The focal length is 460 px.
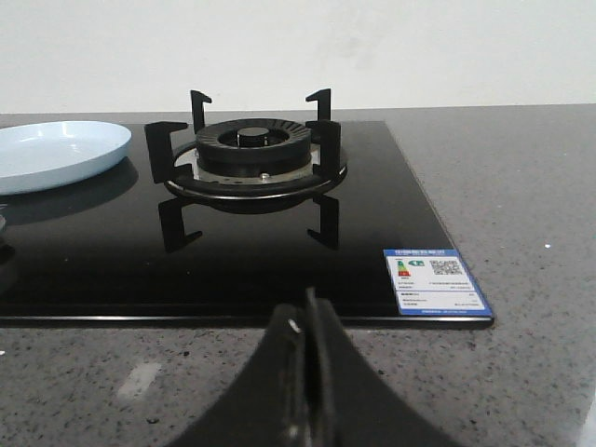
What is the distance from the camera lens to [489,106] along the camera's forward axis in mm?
675

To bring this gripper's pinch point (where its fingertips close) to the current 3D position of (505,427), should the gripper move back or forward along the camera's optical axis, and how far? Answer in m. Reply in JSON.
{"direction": "forward", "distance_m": 0.067}

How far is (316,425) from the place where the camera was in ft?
0.282

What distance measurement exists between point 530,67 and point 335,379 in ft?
2.427

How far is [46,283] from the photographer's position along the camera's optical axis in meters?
0.276

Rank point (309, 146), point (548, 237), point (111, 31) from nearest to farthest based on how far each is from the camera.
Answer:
point (548, 237), point (309, 146), point (111, 31)

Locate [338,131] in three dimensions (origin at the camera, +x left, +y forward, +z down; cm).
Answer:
(-3.5, 36.8, -6.5)

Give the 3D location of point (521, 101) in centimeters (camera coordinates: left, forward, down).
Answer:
(-34.7, 71.0, -17.0)

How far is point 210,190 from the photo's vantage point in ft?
1.237

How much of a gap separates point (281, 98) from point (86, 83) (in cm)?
29.7

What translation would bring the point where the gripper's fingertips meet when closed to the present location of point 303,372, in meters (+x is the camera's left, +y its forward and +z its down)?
(0.001, -0.028, -0.001)

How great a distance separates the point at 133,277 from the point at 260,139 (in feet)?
0.648

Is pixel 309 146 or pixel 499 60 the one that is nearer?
pixel 309 146

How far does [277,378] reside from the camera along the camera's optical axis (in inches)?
3.11

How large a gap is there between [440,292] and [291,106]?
0.514 metres

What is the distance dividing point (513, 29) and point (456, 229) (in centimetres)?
46.9

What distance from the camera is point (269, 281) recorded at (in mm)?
270

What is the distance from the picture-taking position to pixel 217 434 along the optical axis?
2.51 inches

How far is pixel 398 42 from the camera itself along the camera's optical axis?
0.671m

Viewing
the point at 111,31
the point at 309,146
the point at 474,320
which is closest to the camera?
the point at 474,320

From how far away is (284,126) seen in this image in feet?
1.548

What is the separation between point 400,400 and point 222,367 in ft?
0.518

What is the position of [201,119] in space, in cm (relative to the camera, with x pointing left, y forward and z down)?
(10.5, 51.6, -10.4)

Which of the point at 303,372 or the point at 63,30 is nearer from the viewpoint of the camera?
the point at 303,372

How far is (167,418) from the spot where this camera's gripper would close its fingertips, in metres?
0.108

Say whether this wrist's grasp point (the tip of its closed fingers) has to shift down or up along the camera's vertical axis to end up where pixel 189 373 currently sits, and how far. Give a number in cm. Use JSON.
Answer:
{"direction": "down", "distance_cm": 4.2}

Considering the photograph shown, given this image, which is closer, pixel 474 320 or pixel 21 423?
pixel 21 423
